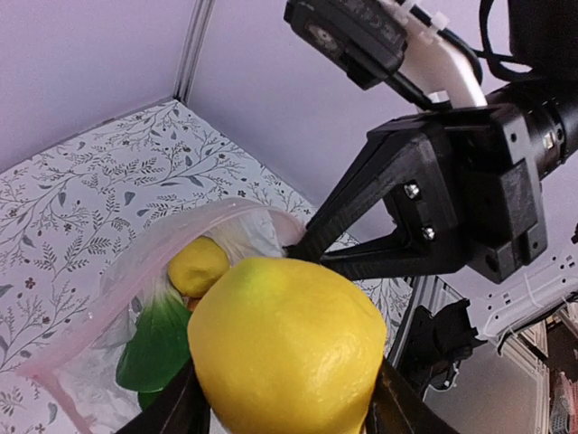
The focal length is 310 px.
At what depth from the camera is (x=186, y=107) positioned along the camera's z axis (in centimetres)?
75.1

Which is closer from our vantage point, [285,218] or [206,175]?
[285,218]

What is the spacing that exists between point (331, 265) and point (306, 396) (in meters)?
0.078

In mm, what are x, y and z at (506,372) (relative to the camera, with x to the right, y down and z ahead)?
(522, 377, 535)

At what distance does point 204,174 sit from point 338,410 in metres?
0.547

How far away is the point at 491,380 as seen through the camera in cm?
50.4

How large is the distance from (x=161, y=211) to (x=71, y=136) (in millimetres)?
273

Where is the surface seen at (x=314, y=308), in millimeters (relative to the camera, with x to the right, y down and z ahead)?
(6, 21, 66)

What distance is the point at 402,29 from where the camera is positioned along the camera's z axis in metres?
0.102

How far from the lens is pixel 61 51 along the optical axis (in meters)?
0.375

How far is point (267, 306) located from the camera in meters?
0.067

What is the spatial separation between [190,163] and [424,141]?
529 millimetres

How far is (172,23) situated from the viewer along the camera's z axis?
0.552m

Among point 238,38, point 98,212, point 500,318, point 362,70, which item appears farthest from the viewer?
point 238,38

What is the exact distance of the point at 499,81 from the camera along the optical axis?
399mm

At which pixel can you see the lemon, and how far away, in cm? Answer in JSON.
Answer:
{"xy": [284, 348], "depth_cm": 6.1}

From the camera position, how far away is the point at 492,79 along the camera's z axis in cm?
40.4

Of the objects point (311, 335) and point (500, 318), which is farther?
point (500, 318)
